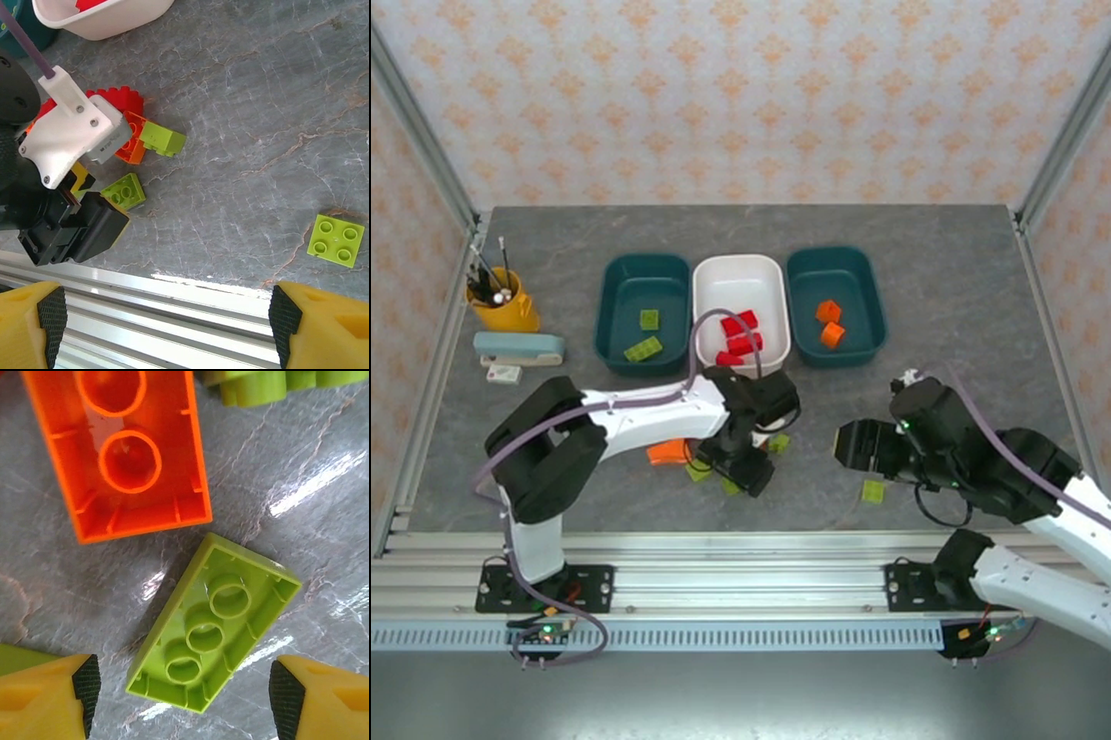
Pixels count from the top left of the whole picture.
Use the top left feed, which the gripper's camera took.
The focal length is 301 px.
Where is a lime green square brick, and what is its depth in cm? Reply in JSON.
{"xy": [336, 240], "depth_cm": 21.8}
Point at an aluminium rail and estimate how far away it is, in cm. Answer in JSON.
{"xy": [209, 296], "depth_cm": 28.5}
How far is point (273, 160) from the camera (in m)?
0.260
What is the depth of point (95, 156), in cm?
23.1
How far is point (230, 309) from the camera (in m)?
0.275
